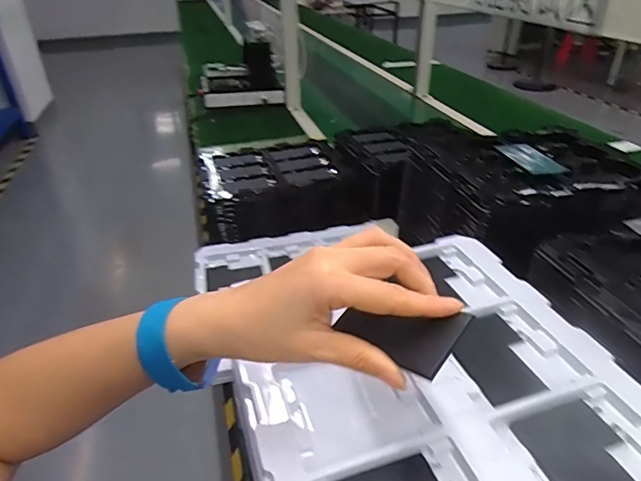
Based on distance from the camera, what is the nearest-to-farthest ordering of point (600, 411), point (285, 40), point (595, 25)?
point (600, 411) → point (595, 25) → point (285, 40)

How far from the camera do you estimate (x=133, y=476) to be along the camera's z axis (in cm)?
64.2

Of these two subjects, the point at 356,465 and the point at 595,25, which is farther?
the point at 595,25

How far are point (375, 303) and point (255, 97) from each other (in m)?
1.310

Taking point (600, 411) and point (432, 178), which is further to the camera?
point (432, 178)

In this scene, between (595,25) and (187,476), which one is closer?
(595,25)

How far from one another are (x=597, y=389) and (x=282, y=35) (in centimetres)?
130.6

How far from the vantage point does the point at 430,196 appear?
2.125 feet

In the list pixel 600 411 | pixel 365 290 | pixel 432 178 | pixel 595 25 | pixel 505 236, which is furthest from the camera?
pixel 432 178

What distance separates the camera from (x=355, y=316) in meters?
0.312

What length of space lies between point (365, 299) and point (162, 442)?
0.527m

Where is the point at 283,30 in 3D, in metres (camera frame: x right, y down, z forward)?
(-0.109, -0.619, 1.357)

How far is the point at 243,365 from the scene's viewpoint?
0.363 meters

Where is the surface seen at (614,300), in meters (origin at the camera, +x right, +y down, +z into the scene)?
(0.250, 0.051, 0.392)

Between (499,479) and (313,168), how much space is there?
69.7 centimetres

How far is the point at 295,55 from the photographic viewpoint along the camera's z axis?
144.2 cm

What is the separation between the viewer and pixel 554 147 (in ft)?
2.281

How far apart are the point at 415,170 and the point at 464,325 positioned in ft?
1.460

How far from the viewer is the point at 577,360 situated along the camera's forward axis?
35.9 cm

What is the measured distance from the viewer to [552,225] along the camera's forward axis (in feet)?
1.826

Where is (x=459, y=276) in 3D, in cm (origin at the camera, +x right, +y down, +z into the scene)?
(14.1, 3.7, 46.8)

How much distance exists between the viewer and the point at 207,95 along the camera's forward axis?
4.760 feet

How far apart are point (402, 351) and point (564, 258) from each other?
0.249 metres
